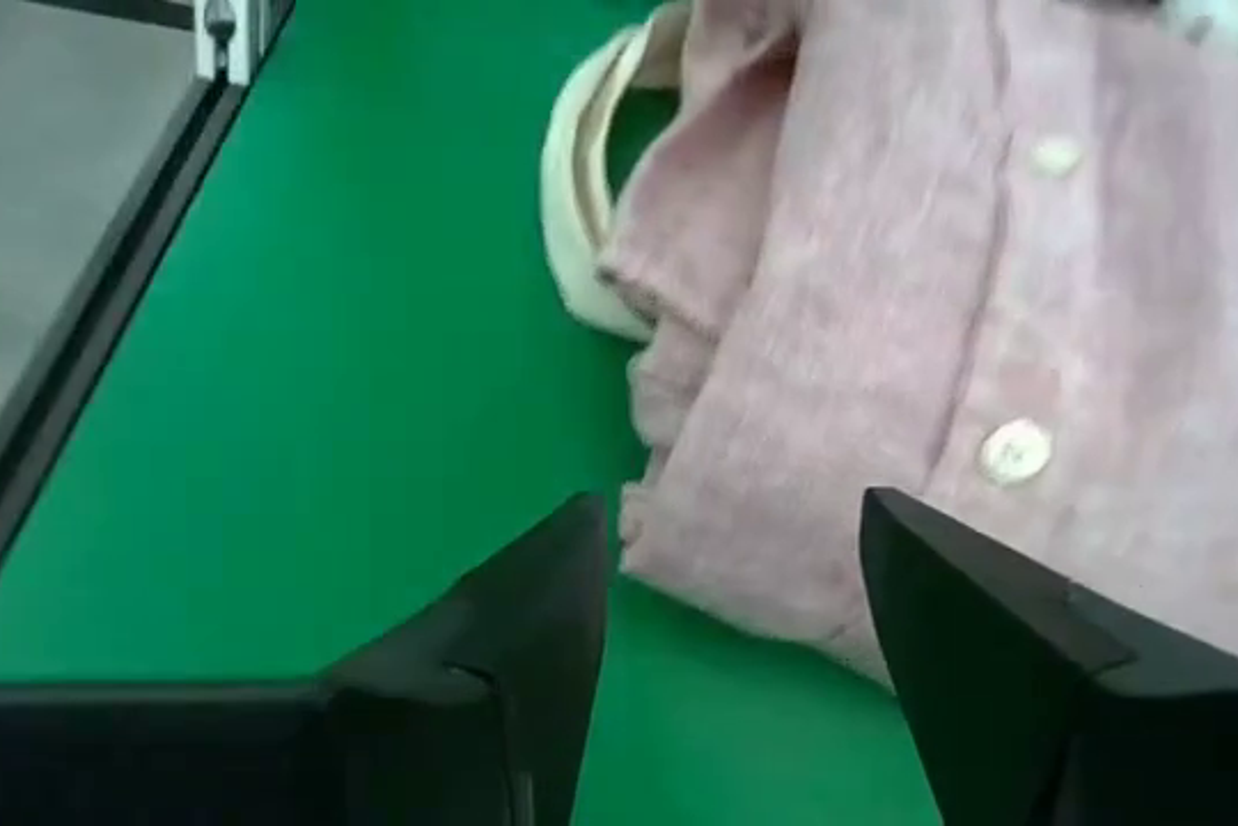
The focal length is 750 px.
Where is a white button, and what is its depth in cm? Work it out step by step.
Location: (1016, 450)
Opposite edges: (994, 431), (1037, 473)
Span in the image = √((1037 - 994)² + (473 - 431)²) = 60 px
Real span ≈ 1.3 cm
Distance = focal length · real span / span in the image = 750 · 1.3 / 60 = 16.2 cm
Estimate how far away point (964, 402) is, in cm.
17.5
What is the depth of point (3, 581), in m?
0.19
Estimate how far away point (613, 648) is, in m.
0.20
